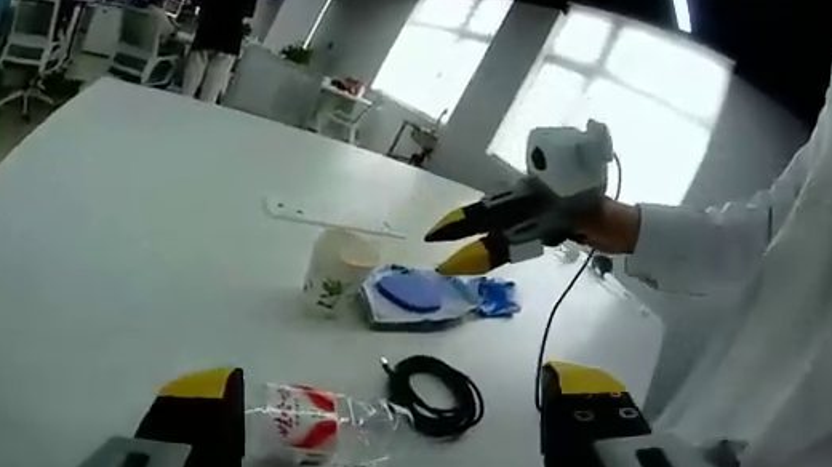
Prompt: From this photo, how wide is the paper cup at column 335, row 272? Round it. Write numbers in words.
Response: Six centimetres.

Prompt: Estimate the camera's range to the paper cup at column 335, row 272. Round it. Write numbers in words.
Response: Thirty-three centimetres.

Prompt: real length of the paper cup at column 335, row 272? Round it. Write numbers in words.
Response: Ten centimetres.

